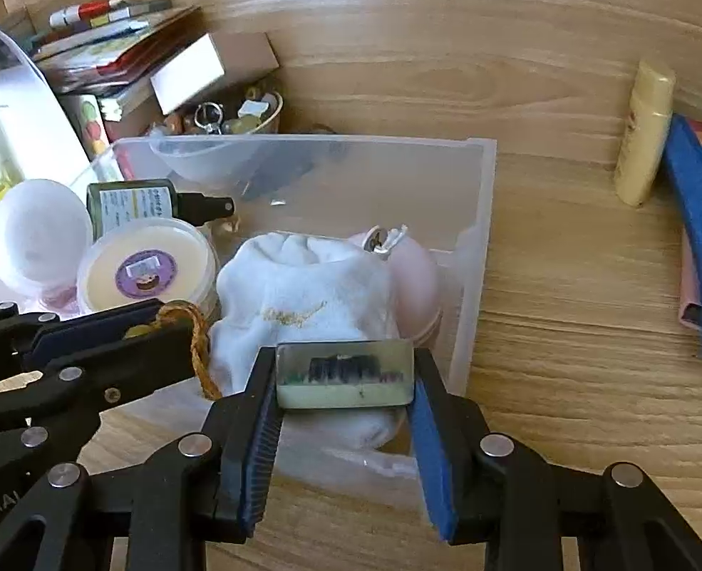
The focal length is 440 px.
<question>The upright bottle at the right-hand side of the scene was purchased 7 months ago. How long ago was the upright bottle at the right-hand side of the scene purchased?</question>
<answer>7 months ago</answer>
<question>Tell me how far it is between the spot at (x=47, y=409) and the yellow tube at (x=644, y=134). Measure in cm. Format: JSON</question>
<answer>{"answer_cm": 32.3}</answer>
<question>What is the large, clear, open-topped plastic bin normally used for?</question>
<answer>Storing and organising items</answer>
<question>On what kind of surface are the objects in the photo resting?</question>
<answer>The objects are resting on a surface with a wood-grain finish.</answer>
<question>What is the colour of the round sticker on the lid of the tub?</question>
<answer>Purple</answer>
